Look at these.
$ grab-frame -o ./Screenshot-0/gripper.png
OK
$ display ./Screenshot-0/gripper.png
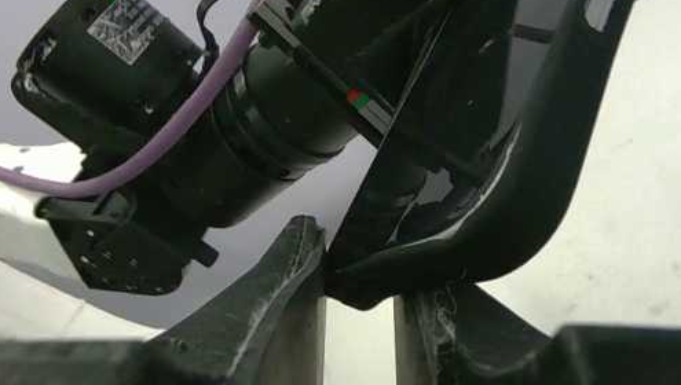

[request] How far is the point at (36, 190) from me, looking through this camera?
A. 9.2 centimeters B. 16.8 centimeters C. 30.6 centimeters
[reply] C
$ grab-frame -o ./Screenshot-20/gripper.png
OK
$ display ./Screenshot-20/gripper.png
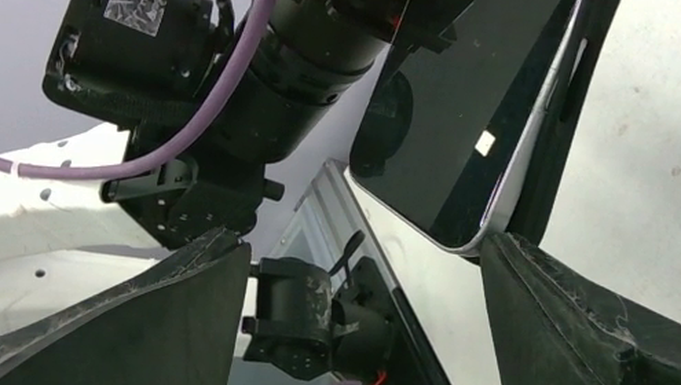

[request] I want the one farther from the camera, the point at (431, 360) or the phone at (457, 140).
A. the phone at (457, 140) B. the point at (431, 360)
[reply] B
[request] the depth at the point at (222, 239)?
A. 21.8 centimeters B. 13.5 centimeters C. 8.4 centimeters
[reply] B
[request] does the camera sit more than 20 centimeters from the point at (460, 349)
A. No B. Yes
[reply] B
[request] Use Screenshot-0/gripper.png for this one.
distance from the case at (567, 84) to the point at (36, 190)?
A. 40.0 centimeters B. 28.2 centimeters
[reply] B
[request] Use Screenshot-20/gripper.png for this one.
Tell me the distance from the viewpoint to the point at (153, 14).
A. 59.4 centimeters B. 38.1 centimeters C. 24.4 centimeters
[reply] C
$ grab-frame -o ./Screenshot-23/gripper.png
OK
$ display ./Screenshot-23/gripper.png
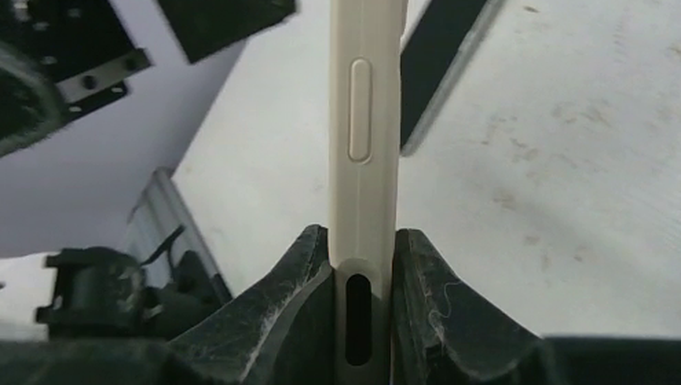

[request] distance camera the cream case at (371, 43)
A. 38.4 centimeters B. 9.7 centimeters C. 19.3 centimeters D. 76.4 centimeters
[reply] B
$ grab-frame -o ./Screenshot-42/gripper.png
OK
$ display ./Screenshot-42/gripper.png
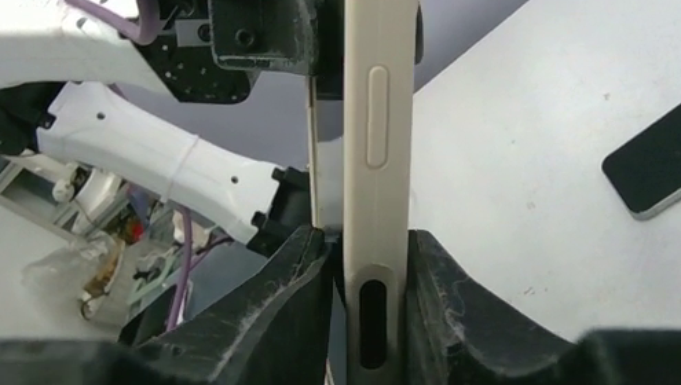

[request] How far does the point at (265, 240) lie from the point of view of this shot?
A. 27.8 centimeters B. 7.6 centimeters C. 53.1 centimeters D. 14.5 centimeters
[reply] C
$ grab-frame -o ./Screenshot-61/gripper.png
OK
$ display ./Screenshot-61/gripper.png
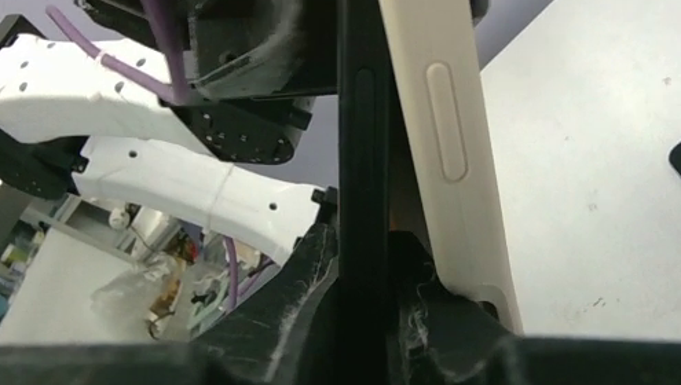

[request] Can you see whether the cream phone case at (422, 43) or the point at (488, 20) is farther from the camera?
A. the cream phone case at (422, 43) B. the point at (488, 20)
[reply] B
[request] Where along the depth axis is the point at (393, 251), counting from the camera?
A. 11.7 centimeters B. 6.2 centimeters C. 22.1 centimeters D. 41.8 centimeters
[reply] A
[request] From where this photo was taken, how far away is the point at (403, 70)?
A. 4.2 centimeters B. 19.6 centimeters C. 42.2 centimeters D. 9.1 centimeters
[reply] D
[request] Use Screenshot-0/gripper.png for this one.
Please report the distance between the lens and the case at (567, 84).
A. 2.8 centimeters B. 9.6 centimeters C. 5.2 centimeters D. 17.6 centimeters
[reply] B
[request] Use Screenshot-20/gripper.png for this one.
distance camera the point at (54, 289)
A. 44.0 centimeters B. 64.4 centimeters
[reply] A
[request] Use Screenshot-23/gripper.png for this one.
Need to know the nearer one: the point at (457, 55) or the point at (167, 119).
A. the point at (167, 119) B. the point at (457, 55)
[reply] B
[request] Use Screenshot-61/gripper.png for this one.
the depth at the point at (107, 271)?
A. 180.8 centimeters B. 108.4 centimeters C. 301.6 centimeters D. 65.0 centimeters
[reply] C
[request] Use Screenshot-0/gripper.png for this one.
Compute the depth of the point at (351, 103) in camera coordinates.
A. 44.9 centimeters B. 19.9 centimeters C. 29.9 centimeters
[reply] B
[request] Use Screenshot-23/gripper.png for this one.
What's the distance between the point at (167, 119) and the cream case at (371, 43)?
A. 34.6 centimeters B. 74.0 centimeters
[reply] B
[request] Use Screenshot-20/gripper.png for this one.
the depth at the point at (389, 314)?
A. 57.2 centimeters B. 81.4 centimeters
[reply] A
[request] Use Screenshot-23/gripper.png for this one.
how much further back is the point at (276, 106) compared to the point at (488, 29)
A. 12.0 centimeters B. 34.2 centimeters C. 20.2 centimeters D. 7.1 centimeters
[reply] C
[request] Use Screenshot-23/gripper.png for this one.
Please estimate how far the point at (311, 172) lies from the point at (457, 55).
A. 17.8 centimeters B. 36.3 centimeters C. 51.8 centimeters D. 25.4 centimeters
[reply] A
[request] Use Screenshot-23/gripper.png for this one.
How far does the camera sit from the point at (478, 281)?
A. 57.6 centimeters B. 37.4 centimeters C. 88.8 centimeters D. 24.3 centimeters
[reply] B
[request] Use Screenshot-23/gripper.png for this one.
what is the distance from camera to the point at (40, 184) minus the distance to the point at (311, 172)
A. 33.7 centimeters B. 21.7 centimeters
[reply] B
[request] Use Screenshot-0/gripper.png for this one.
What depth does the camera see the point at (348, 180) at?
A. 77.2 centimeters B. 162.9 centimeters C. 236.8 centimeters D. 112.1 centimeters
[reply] A
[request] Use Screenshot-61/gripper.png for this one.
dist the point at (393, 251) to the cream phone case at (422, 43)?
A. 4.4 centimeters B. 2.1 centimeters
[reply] A
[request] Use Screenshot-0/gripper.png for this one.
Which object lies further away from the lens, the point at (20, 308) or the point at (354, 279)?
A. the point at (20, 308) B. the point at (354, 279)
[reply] A
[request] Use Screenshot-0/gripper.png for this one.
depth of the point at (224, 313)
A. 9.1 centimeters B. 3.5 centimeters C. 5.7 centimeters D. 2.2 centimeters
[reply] A
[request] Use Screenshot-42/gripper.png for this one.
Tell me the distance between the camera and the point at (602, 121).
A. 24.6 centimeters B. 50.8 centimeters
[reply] B
